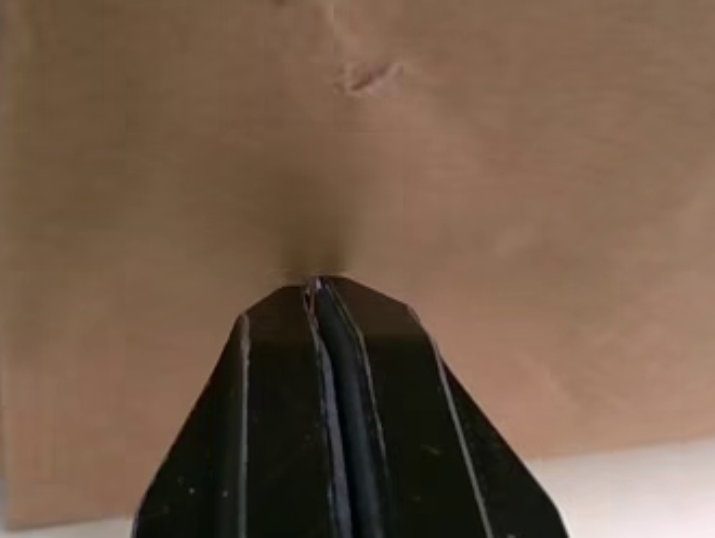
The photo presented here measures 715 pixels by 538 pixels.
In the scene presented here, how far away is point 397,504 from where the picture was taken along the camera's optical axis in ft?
0.203

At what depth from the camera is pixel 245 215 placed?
90mm

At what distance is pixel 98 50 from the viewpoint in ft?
0.241

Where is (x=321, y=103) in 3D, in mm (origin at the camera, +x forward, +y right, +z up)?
(80, -3, 16)

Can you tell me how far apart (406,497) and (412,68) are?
39 mm

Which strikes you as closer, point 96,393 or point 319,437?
point 319,437

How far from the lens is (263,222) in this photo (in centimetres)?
9.1

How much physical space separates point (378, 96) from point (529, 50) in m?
0.014

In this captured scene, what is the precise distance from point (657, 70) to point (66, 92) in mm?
56

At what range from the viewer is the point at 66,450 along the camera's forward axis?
0.117 metres

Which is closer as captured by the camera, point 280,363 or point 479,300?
point 280,363

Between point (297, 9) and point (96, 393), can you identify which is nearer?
point (297, 9)

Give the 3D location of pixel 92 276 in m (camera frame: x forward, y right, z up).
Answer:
(0.093, -0.030, -0.001)

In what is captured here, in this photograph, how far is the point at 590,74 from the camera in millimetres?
84

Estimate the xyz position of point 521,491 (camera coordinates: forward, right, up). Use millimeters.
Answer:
(66, 12, -16)

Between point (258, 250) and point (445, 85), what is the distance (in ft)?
0.089

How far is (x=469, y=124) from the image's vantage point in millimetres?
86

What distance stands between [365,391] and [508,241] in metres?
0.037

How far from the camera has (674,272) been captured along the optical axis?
10.9 cm

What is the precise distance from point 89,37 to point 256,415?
36 mm

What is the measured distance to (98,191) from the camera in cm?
8.4
